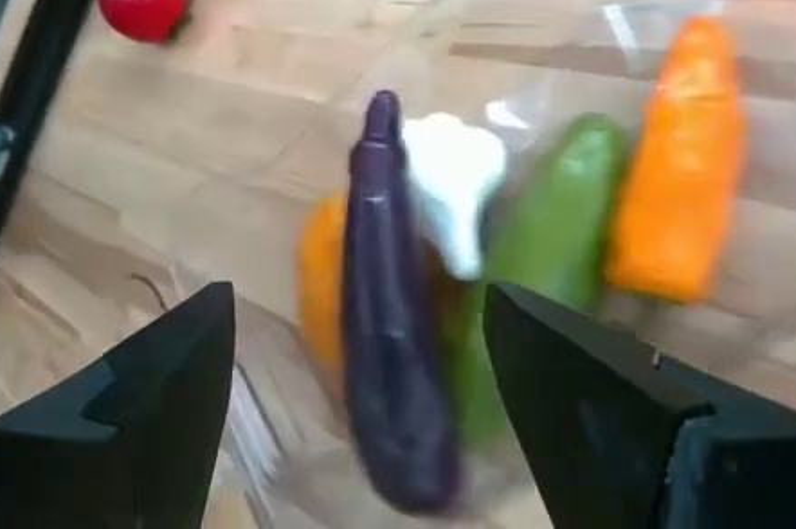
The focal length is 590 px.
**Going by the photo, to move the green cucumber to where the purple eggplant is, would you go right or left?**
left

**Keeping the orange carrot where it is, which way must the purple eggplant be moved to reach it, right or left?**
right

**In the image, does the green cucumber appear up or down from the orange carrot?**
down

